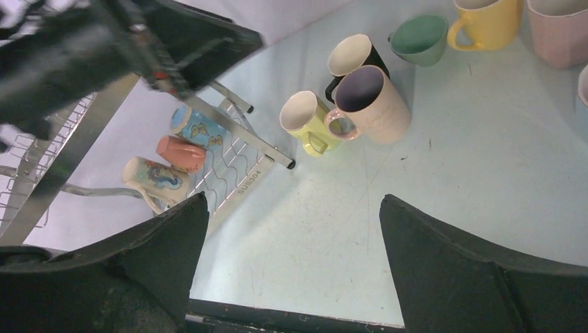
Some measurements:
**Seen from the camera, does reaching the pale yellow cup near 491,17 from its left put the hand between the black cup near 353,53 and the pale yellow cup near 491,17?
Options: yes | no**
yes

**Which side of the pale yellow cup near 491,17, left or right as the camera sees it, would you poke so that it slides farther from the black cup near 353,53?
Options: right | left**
left

